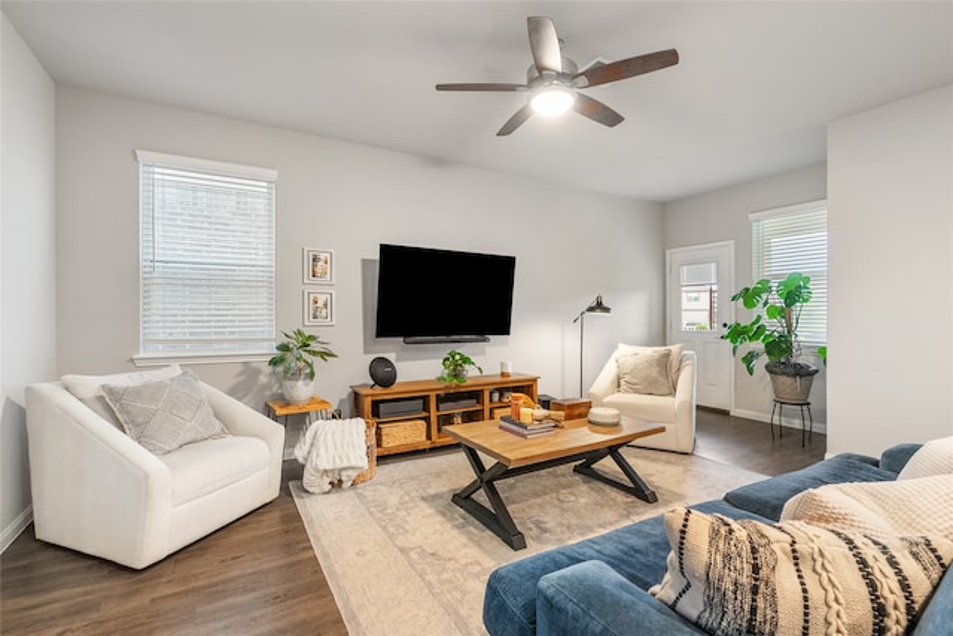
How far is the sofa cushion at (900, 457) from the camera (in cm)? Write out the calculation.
Edges: (920, 443), (894, 475)
Real size ≈ 17.7 cm
Size in pixels = √((920 − 894)² + (475 − 443)²) = 41 px
Focal length ≈ 450 px
Distance from the camera = focal length × real size / size in pixels = 450 × 17.7 / 41 = 194.3 cm
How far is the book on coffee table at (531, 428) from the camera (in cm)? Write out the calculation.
Edges: (499, 421), (556, 428)
Real size ≈ 34.9 cm
Size in pixels = √((556 − 499)² + (428 − 421)²) = 57 px
Distance from the camera = focal length × real size / size in pixels = 450 × 34.9 / 57 = 275.5 cm
